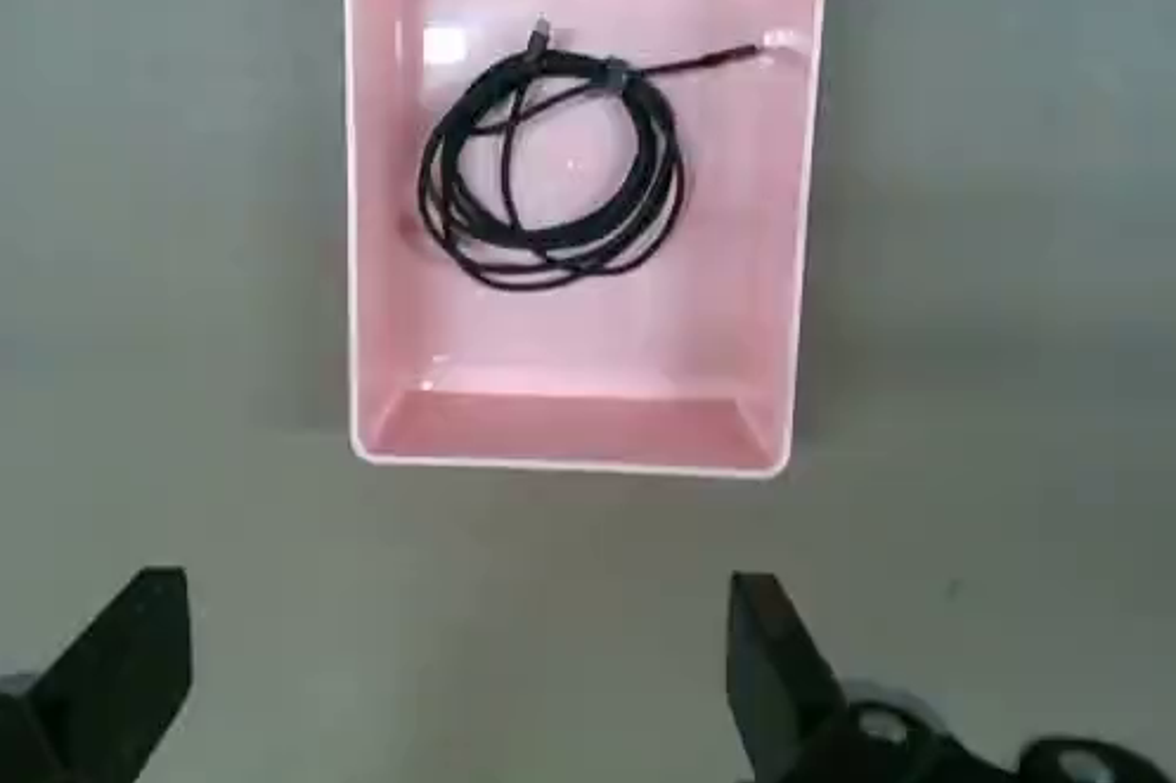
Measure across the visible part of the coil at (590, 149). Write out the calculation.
Actual size ≈ 14.9 cm
Opposite edges: (468, 88), (684, 196)
Size in the image = √((684 - 468)² + (196 - 88)²) = 241 px
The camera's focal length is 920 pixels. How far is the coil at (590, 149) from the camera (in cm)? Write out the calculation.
Depth = focal length × actual size / size in the image = 920 × 14.9 / 241 = 56.9 cm
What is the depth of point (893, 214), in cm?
57.0
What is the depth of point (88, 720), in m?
0.110
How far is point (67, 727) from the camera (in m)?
0.107
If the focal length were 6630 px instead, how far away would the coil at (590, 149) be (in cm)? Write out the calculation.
Depth = focal length × actual size / size in the image = 6630 × 14.9 / 241 = 409.9 cm
